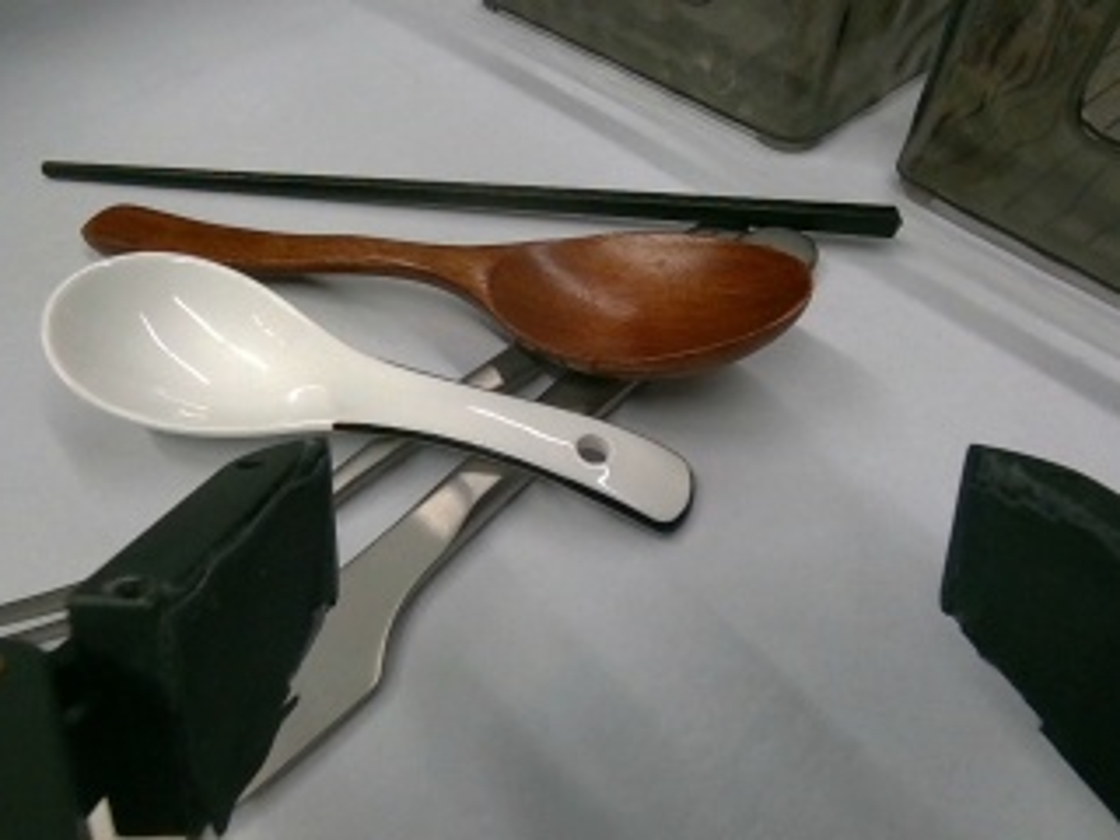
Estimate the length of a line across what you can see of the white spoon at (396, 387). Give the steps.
Real size ≈ 12.3 cm
Opposite edges: (43, 317), (644, 437)
Size in the image = √((644 − 43)² + (437 − 317)²) = 613 px
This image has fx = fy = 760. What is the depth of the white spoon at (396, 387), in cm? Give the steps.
Distance = focal length × real size / size in the image = 760 × 12.3 / 613 = 15.2 cm
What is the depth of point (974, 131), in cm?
17.7
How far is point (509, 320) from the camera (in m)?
0.154
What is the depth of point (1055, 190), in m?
0.169
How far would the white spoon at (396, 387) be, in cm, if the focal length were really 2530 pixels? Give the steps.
Distance = focal length × real size / size in the image = 2530 × 12.3 / 613 = 50.8 cm
